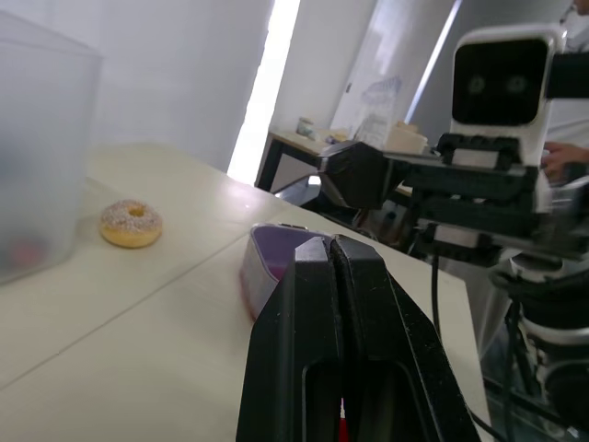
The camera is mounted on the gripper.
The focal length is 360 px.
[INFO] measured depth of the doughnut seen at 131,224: 0.454 m.
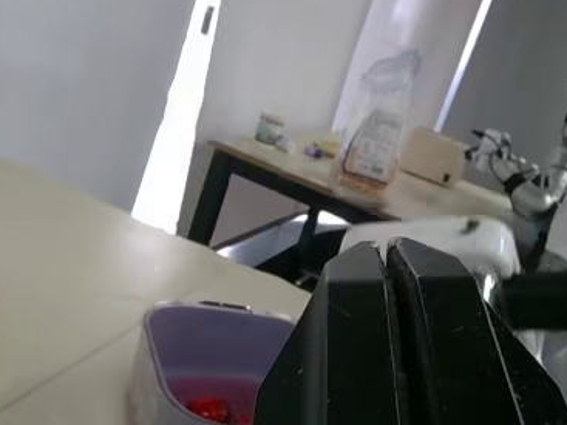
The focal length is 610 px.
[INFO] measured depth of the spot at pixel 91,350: 0.499 m.
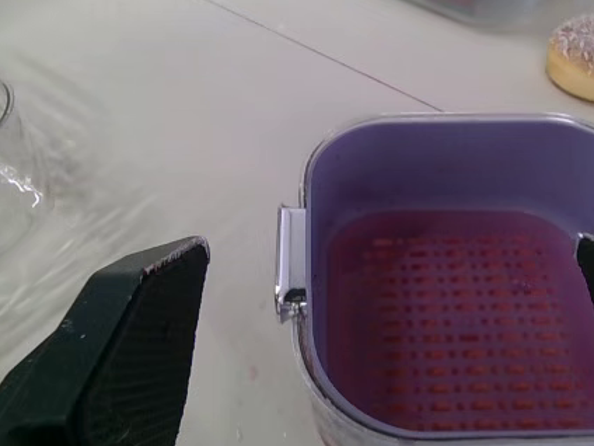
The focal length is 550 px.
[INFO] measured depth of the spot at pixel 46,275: 0.293 m.
